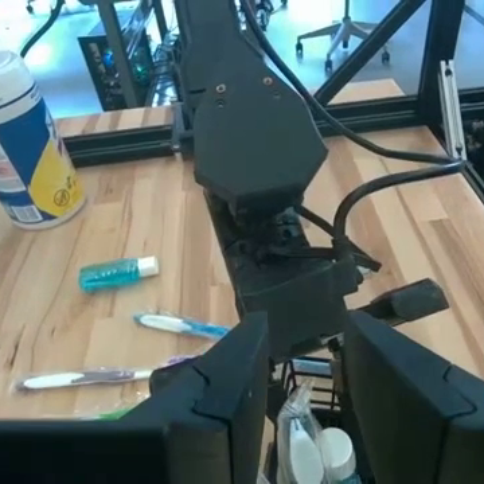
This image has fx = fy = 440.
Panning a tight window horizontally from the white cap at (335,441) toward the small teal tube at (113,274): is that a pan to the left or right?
Left

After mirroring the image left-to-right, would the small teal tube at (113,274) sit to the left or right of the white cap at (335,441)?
Right

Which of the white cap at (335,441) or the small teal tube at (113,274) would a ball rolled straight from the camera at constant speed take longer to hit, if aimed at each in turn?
The small teal tube

